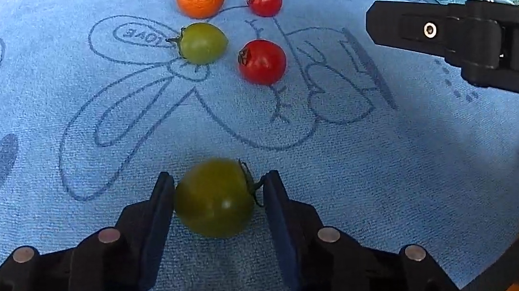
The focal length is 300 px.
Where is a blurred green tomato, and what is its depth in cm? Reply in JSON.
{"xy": [216, 199], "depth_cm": 10.9}
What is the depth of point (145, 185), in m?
0.140
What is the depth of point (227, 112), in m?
0.171
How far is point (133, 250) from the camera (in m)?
0.073
